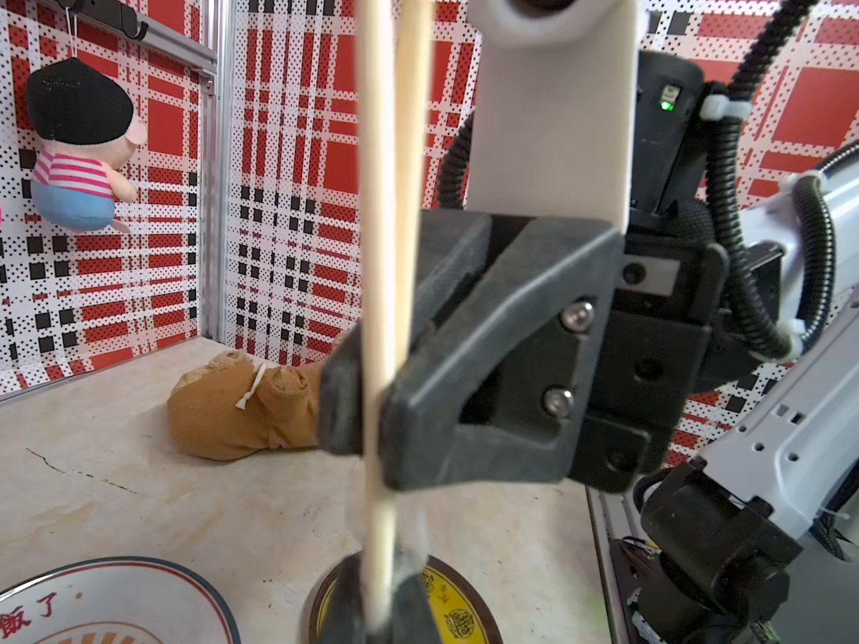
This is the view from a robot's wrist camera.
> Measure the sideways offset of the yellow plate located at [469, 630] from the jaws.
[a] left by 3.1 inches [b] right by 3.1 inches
[b]
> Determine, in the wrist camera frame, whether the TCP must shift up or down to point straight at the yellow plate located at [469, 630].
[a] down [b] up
[a]
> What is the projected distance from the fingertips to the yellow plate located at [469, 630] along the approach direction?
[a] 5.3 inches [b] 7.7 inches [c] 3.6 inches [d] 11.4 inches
[a]
